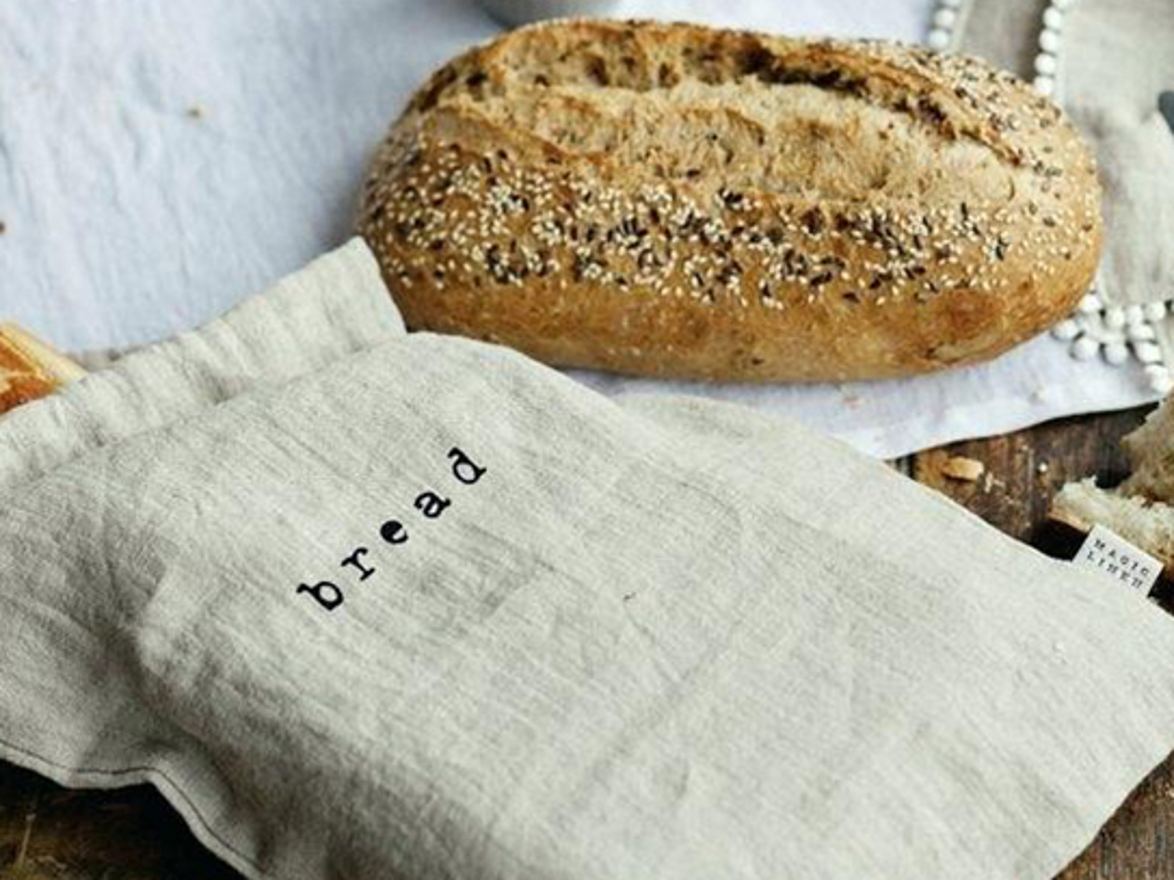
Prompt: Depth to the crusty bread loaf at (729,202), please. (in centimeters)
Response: 104.9 centimeters

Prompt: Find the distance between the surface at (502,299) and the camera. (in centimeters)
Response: 105.2 centimeters

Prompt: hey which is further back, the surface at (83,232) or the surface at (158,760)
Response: The surface at (83,232)

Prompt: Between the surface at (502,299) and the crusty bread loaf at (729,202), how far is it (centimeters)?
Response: 7.9 centimeters

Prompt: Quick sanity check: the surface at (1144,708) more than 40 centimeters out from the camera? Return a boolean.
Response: True

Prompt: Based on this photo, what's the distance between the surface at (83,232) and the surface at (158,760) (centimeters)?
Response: 24.3 centimeters

